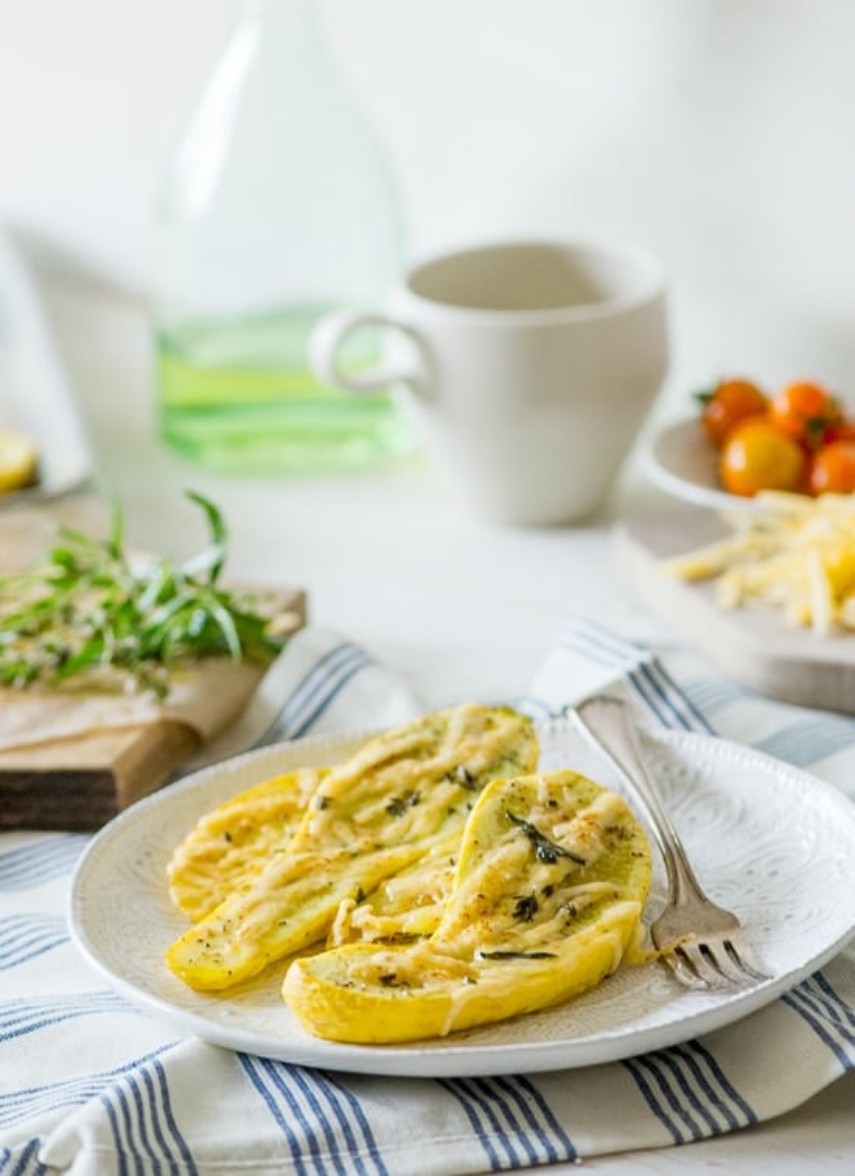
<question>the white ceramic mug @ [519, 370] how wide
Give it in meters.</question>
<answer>approximately 0.111m</answer>
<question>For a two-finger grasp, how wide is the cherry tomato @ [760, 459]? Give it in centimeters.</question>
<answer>approximately 2.9cm</answer>
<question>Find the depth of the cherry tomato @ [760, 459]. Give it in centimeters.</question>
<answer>approximately 112.5cm</answer>
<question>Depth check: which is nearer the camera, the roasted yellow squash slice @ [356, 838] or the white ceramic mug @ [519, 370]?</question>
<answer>the roasted yellow squash slice</answer>
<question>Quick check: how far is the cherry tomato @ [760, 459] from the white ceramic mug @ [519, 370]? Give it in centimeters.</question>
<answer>approximately 9.9cm</answer>
